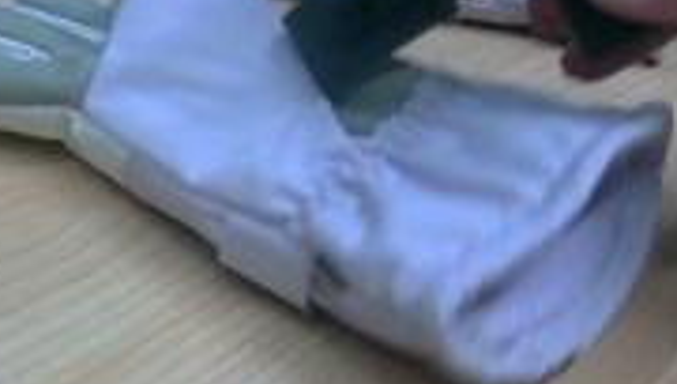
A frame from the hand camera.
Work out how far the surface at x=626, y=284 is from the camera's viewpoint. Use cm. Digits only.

20.3

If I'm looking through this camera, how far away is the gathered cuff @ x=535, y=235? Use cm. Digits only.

17.3

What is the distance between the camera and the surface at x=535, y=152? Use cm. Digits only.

18.8

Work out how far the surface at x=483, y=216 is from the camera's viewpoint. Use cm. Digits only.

17.7

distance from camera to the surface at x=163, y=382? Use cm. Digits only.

17.4

